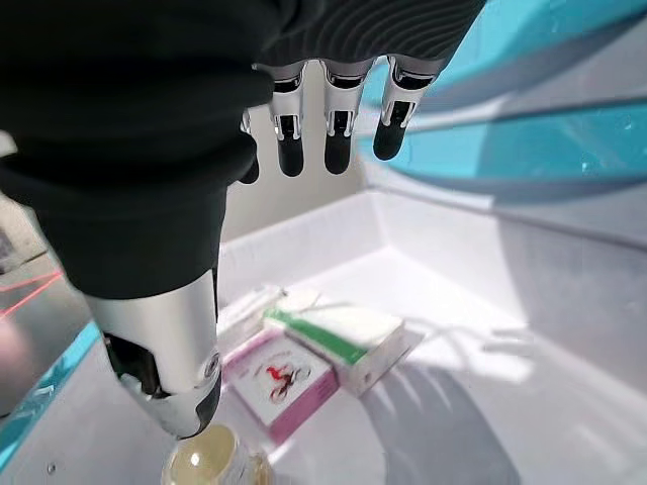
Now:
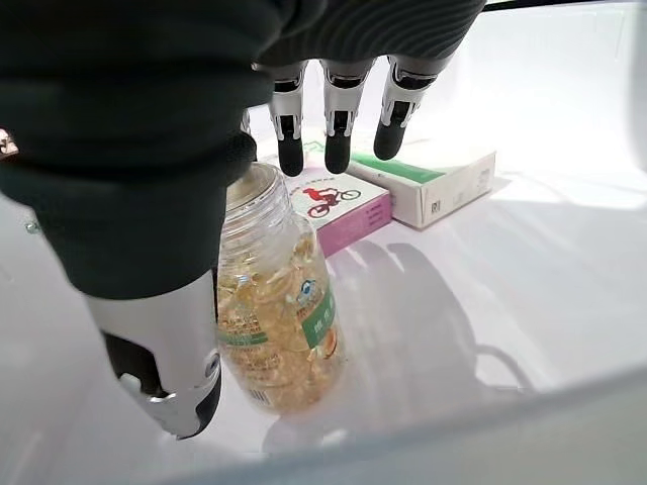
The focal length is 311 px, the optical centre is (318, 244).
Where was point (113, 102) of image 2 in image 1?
on the gripper
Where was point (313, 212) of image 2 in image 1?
[274, 396]
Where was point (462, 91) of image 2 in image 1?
[384, 243]
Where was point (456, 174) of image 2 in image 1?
[377, 348]
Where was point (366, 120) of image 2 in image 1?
[315, 272]
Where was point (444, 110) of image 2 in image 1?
[373, 258]
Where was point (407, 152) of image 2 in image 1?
[344, 321]
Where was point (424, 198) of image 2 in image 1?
[356, 373]
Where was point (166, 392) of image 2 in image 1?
on the gripper
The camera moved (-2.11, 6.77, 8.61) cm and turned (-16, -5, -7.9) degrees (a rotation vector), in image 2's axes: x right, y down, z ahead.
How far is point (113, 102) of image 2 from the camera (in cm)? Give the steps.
In image 1: it moves with the camera, so can't triangulate
Estimated depth ≈ 4.1 cm
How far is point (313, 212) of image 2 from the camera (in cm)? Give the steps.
In image 1: (274, 396)
Lens distortion: small
Without the rotation = (274, 396) rotated by (16, 5, 7.9) degrees = (291, 294)
Disparity in y = 294 - 212 = 82 px
Pixels from centre = 294 - 244 = 50 px
Depth = (focal length × move down - pixels from centre × move ahead) / disparity = (311 × 6.77 - 50 × 8.61) / 82 = (2105.47 - 430.5) / 82 = 1674.97 / 82 = 20.4 cm
